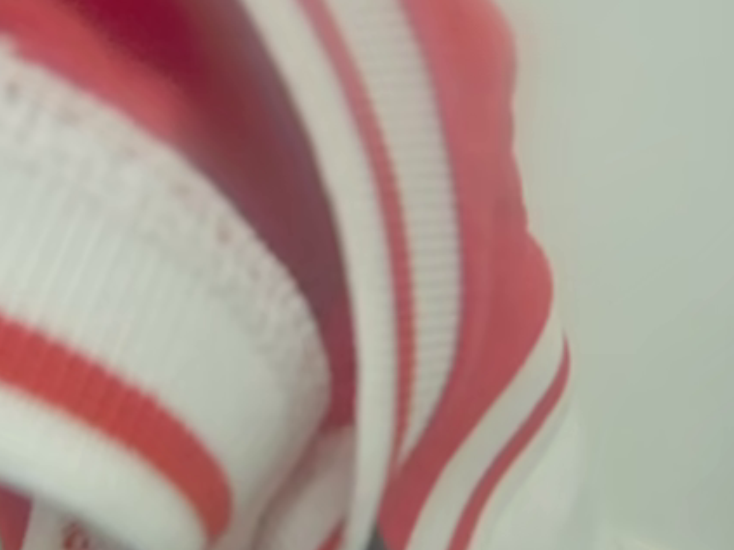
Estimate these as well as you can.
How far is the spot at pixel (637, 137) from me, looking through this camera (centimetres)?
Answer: 59.9 centimetres, roughly.
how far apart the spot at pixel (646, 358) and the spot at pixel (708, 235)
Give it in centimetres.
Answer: roughly 10.5 centimetres
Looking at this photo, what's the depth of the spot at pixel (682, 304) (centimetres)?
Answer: The camera is 62.5 centimetres from the spot at pixel (682, 304).
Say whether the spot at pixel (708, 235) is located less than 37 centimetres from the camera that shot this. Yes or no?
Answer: No.
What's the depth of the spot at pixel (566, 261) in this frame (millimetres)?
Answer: Approximately 658 millimetres.
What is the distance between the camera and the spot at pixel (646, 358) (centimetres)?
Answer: Its depth is about 65.4 centimetres.
